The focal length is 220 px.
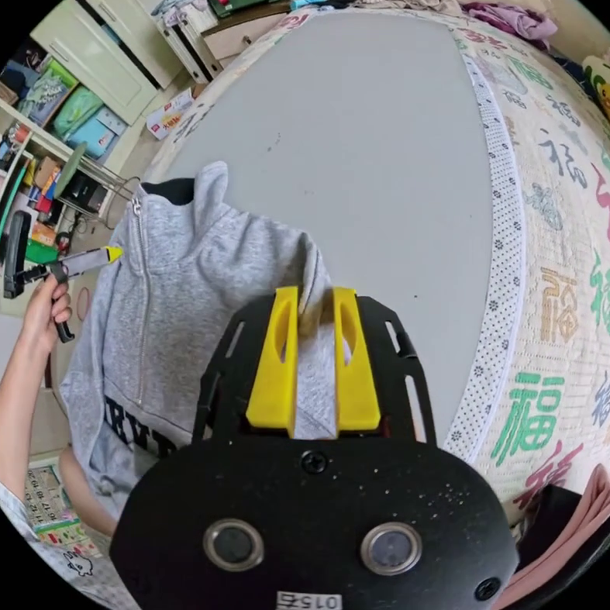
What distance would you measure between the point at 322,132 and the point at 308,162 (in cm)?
5.8

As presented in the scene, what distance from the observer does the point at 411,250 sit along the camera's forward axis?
0.580ft

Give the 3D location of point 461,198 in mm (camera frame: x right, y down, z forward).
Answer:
(161, -110, 174)

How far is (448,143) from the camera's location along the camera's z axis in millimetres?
182

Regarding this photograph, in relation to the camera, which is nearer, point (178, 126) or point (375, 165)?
point (375, 165)

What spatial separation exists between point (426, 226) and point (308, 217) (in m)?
0.114

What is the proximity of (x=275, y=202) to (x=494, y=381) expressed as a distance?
0.281 m

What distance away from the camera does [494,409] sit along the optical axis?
14.9 cm

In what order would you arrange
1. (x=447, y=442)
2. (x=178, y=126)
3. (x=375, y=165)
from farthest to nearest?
(x=178, y=126) > (x=375, y=165) > (x=447, y=442)

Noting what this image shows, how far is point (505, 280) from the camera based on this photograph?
0.157 meters

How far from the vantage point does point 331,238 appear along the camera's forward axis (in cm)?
19.2

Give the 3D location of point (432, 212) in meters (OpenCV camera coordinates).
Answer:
(0.124, -0.089, 0.179)

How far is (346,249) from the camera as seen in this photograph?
0.187 meters

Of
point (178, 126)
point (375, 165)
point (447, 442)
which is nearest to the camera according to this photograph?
point (447, 442)

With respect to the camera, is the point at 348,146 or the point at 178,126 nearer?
the point at 348,146

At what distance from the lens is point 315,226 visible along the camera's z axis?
19.7cm

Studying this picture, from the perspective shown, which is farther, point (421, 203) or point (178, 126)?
point (178, 126)

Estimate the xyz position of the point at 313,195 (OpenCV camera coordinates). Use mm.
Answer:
(8, -110, 204)

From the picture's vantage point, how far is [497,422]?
0.147 meters

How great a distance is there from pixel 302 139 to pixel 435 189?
169 mm

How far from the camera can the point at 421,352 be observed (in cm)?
16.3

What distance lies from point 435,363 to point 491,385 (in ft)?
0.229

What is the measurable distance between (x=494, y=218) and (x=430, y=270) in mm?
106
